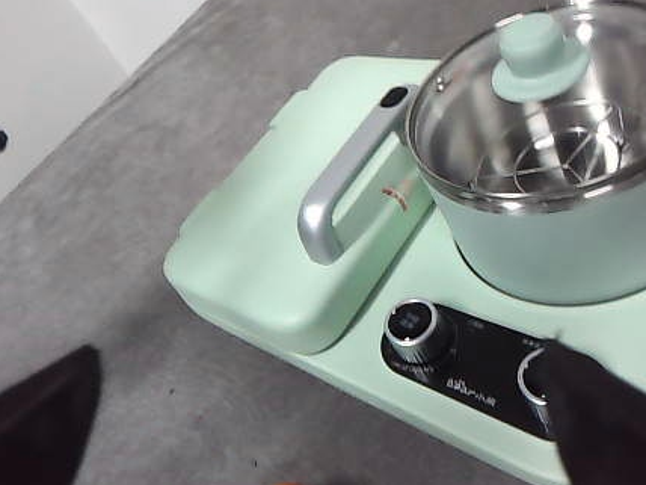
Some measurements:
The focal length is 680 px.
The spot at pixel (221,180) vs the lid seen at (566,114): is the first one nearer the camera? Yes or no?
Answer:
No
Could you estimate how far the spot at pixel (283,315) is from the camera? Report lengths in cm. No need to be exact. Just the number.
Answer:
42
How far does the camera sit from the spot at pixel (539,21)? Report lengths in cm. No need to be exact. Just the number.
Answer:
33
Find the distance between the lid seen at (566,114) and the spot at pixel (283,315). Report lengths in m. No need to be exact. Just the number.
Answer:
0.20
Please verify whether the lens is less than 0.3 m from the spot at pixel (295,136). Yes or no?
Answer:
No
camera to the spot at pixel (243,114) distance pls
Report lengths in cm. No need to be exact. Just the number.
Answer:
78
